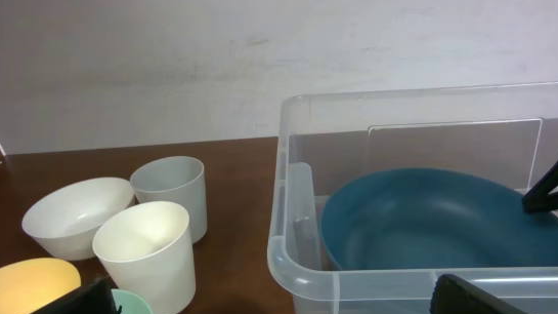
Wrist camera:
How far is it, along the gripper's heading, from the fingertips to the container located at [491, 132]? Approx. 282 mm.
After a 100 mm push forward along its pointing axis, is the end effector still shy of the white bowl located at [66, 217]? yes
How far do I shift left or right to line up with the container located at [491, 132]? 239 mm to the right, approximately.
